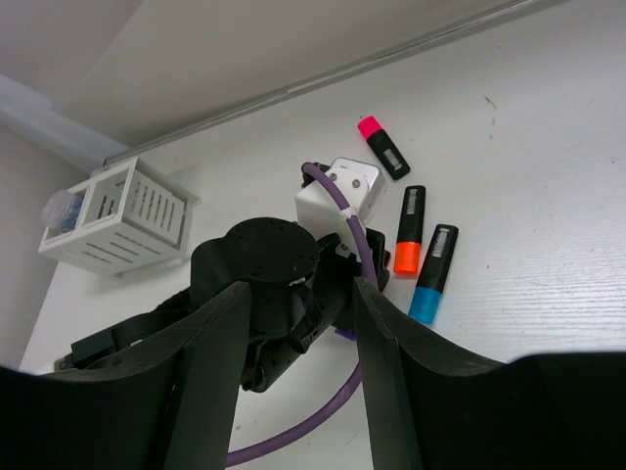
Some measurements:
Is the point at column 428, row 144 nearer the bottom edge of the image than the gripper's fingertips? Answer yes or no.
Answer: No
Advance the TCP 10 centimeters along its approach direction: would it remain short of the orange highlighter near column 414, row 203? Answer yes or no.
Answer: Yes
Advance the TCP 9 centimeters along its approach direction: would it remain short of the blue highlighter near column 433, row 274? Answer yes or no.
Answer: Yes
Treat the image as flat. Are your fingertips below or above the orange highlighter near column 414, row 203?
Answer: Below
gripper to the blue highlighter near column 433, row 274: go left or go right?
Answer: Right
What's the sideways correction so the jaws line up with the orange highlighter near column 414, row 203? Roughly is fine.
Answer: Right: 0.12 meters
